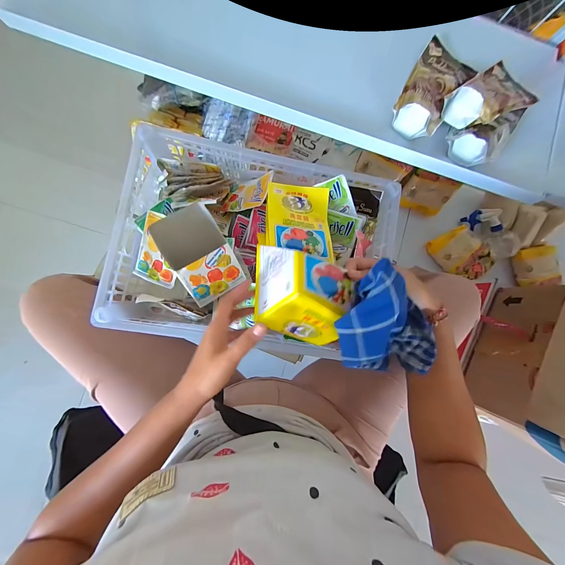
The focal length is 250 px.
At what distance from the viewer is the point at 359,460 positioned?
372 millimetres

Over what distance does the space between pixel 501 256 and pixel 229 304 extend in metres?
0.951

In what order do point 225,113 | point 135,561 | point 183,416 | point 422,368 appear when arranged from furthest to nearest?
point 225,113, point 422,368, point 183,416, point 135,561

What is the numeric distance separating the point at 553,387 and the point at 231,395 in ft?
1.714

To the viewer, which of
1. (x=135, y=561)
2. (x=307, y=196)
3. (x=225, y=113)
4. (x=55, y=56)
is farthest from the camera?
(x=55, y=56)

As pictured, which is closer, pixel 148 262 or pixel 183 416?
pixel 183 416

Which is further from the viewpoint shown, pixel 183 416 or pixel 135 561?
pixel 183 416

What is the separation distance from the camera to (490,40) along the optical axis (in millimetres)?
525

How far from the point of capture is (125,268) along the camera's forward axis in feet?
1.361

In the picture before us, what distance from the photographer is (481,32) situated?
53.0 centimetres

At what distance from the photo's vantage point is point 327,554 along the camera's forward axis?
17.2 centimetres

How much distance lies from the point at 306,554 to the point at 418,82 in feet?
1.867

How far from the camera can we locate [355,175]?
1.474 feet

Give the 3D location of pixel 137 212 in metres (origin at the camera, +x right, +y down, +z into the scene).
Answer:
(-0.239, -0.116, 0.421)

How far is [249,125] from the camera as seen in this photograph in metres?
0.739

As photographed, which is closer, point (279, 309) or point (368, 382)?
point (279, 309)

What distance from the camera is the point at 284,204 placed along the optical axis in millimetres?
393

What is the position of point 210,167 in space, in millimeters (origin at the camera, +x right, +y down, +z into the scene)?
(-131, -209, 465)

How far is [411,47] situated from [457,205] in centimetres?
48.4

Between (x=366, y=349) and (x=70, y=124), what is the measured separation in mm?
1704

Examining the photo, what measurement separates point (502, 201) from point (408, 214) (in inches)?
12.09

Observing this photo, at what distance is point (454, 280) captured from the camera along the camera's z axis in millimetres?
475

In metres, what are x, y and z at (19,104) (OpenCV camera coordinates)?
(-1.091, -0.740, 1.057)
